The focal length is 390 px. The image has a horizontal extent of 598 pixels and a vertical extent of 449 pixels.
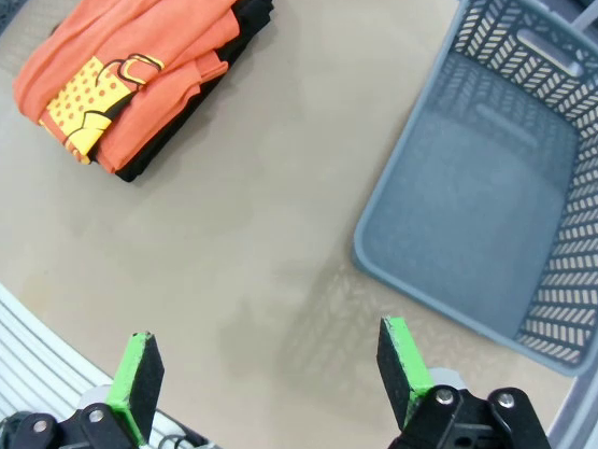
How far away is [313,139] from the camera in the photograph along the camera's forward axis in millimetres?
395

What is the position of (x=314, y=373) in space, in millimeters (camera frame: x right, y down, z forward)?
(16, 143, 359)

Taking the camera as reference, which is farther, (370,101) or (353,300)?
(370,101)

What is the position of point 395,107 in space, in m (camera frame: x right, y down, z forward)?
(0.104, -0.126, 0.400)

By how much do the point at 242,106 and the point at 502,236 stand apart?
1.010 ft

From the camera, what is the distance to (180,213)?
0.385 metres

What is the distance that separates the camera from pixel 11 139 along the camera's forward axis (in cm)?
40.4

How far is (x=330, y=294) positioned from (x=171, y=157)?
215mm

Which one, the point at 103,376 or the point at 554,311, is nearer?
the point at 554,311

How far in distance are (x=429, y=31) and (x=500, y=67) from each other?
95 millimetres

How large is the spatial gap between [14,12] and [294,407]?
690mm

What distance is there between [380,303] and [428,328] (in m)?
0.057

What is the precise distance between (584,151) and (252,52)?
40.6cm

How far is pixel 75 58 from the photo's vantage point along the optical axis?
0.314 metres

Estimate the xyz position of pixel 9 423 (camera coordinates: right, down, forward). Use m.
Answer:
(-0.488, 0.335, 0.466)

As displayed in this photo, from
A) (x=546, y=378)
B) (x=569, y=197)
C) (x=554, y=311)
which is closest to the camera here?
(x=554, y=311)

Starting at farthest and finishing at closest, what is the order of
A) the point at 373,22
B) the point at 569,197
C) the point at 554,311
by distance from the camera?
the point at 373,22, the point at 569,197, the point at 554,311

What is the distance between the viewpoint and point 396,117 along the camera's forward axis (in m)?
0.398

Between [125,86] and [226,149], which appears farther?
[226,149]

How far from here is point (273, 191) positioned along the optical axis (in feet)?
1.270

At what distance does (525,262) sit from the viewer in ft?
1.213

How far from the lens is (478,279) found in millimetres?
368

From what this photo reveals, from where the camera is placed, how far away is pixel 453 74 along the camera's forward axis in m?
0.403
